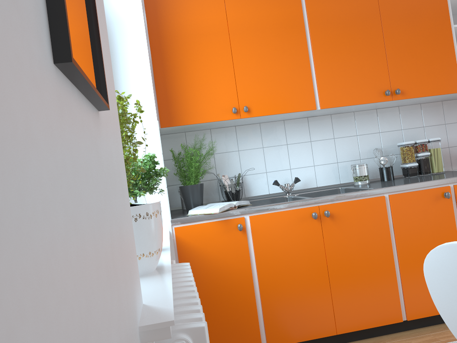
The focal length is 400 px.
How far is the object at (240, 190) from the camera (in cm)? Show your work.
Opposite edges: (241, 176), (239, 200)
Actual span ≈ 16.8 cm
Span in pixels = sqrt((241 - 239)^2 + (200 - 176)^2) = 24 px
Depth = focal length * actual span / span in pixels = 400 * 16.8 / 24 = 280.0 cm
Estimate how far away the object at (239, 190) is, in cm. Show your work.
Opposite edges: (239, 179), (237, 200)
Actual span ≈ 14.7 cm
Span in pixels = sqrt((239 - 237)^2 + (200 - 179)^2) = 21 px
Depth = focal length * actual span / span in pixels = 400 * 14.7 / 21 = 280.0 cm
